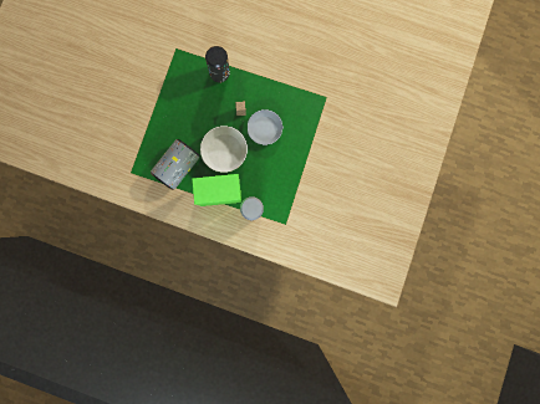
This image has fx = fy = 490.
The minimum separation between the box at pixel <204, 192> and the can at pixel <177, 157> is 3.7 cm.
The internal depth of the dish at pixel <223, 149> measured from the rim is 4.5 cm.
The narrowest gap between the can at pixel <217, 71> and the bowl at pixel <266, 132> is 11.8 cm.
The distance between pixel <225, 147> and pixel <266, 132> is 11.2 cm.
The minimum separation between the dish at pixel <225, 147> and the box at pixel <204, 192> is 2.0 cm.
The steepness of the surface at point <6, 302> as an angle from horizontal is 90°.
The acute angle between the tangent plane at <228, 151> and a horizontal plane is 0°.
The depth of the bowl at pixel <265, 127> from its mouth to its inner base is 2.1 cm.
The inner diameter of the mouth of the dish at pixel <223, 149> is 11.3 cm.
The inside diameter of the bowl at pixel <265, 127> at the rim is 8.8 cm.
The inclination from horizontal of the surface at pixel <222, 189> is 0°.
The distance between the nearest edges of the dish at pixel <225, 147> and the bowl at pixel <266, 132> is 1.9 cm.
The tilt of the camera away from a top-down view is 3°.
